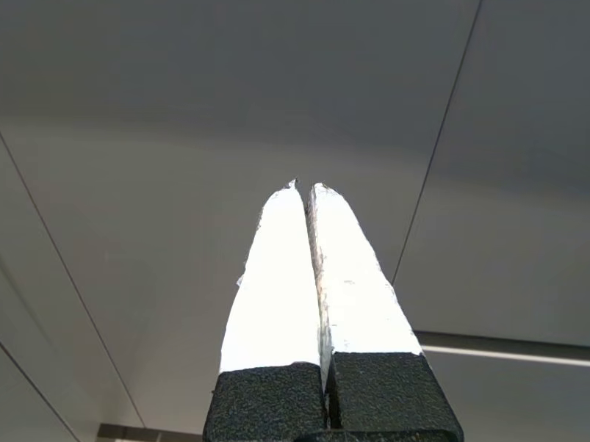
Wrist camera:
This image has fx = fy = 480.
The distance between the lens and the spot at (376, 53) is 27 cm.
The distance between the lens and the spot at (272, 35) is 27 cm.
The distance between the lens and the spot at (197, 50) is 28 cm.
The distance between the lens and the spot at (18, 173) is 38 cm.
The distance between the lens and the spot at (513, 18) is 25 cm.
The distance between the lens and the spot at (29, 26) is 27 cm.
